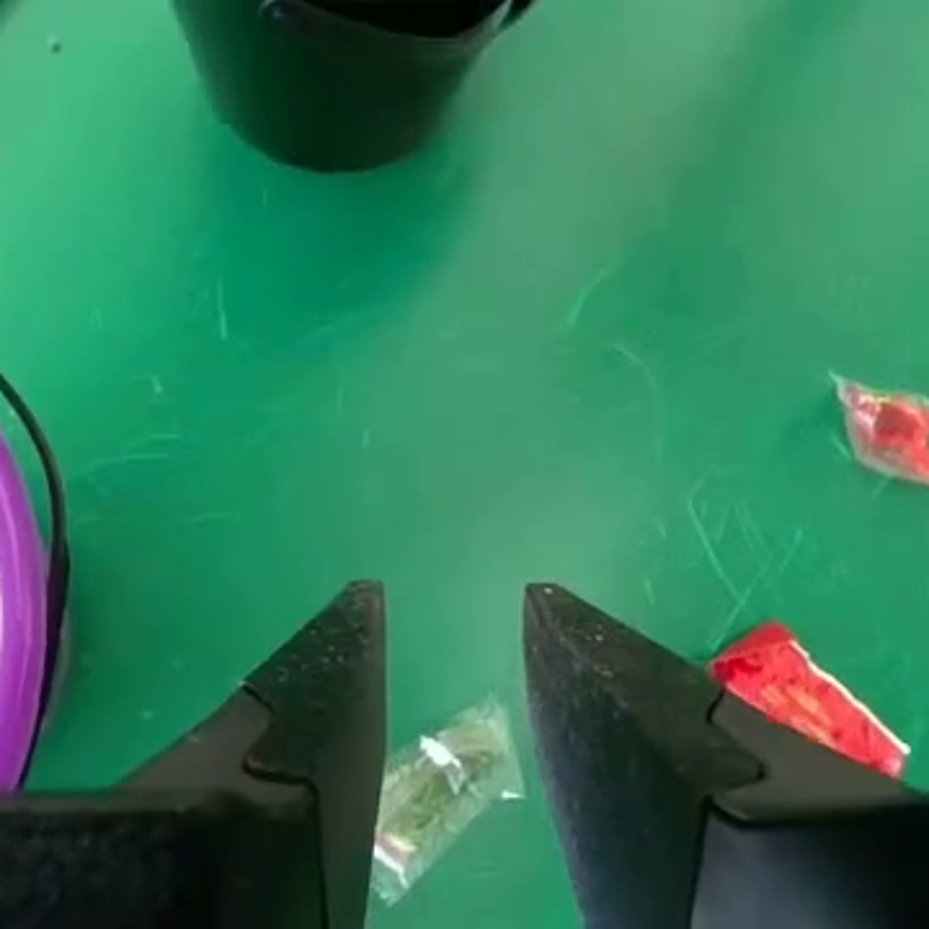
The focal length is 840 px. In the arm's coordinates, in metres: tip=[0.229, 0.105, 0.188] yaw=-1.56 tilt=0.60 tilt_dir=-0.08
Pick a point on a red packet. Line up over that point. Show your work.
Red packet: pixel (767, 669)
Spot straight below the gripper: (381, 660)
Offset right in the picture ≈ 0.138 m
Offset up in the picture ≈ -0.003 m
Picture right, in the arm's axes = (cos(yaw), sin(yaw)) = (cos(-1.56), sin(-1.56)) = (0.011, -1.000)
Picture up, in the arm's axes = (-sin(yaw), cos(yaw)) = (1.000, 0.011)
Move = offset right · picture right + offset up · picture up = 0.138 · (0.011, -1.000) + (-0.003) · (1.000, 0.011) = (-0.001, -0.138) m
Goal = tip + move = (0.229, 0.105) + (-0.001, -0.138) = (0.228, -0.033) m
Distance to move = √((-0.001)² + (-0.138)²) = 0.138 m
Lined up before the move (within 0.02 m)? 0.138 ≥ 0.02, so no
